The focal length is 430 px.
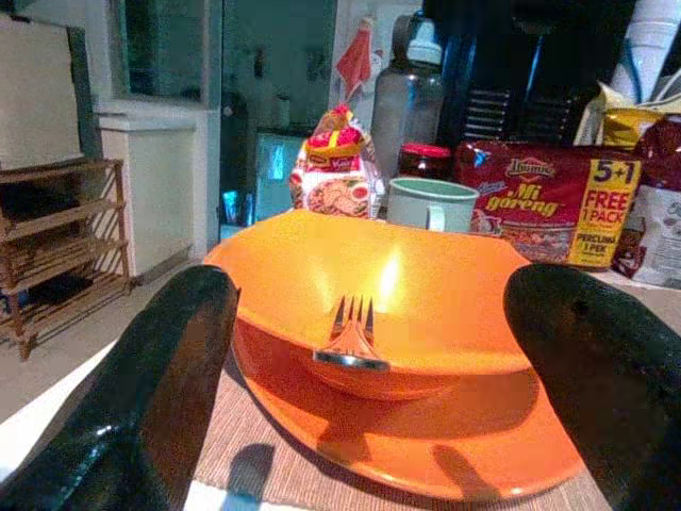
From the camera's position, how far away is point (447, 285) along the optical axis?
273 millimetres

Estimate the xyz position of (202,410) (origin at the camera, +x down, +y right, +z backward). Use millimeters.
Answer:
(29, -25, -77)

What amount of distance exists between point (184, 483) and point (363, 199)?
1.372ft

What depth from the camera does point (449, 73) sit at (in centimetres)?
61.1

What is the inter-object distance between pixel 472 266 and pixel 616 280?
0.793 feet

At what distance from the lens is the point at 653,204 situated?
418mm

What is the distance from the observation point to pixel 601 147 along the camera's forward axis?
0.45 meters

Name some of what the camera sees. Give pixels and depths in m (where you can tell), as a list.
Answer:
- metal fork (352, 334)
- orange plate (426, 437): 0.186 m

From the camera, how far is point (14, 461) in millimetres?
167

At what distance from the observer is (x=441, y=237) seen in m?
0.30

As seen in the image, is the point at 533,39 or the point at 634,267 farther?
the point at 533,39

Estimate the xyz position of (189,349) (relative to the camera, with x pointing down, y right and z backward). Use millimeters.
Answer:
(16, -25, -70)

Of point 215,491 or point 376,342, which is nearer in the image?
point 215,491

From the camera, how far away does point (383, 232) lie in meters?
0.30

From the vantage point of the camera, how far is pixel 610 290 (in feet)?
0.26

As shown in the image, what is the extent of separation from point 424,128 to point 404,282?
0.33 metres

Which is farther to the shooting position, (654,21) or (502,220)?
(654,21)

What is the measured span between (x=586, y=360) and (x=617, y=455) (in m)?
0.01
